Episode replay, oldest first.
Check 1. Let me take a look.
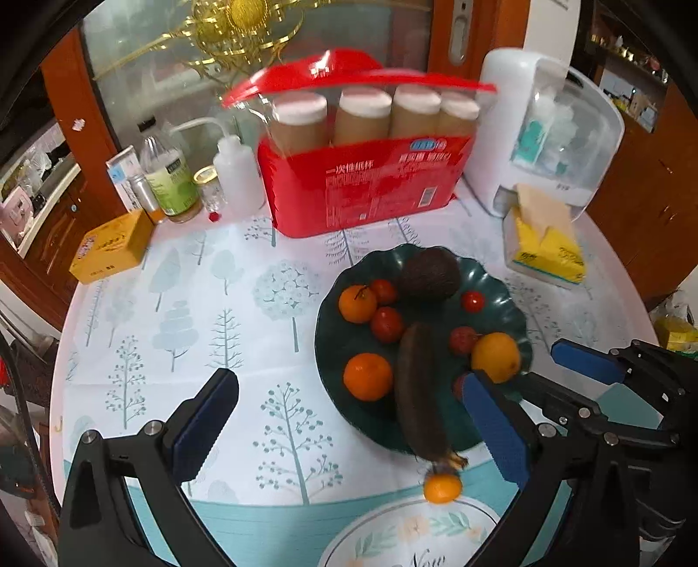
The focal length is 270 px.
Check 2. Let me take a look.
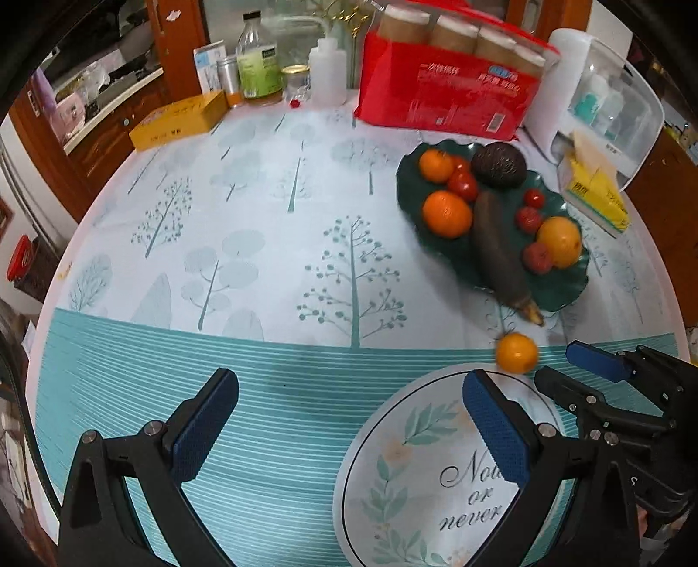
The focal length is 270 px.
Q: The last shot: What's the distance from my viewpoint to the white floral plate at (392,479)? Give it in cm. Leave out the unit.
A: 15.0
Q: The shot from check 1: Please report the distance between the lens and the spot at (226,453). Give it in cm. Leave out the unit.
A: 21.8
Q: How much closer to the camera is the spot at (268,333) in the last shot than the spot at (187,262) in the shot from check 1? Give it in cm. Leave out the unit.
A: 15.1
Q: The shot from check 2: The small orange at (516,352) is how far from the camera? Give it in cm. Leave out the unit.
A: 16.5
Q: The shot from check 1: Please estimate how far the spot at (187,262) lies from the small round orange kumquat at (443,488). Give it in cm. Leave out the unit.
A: 42.3
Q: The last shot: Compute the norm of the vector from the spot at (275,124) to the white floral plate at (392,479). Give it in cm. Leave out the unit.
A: 46.0
